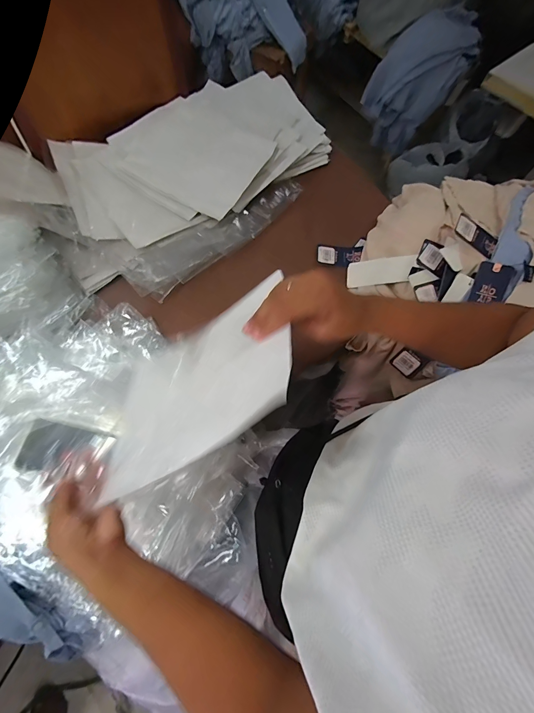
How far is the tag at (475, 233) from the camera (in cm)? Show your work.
Opposite edges: (457, 221), (494, 250)
Physical span ≈ 7.6 cm
Span in pixels = sqrt((494 - 457)^2 + (250 - 221)^2) = 47 px
Focal length ≈ 310 px
Depth = focal length * physical span / span in pixels = 310 * 7.6 / 47 = 50.1 cm
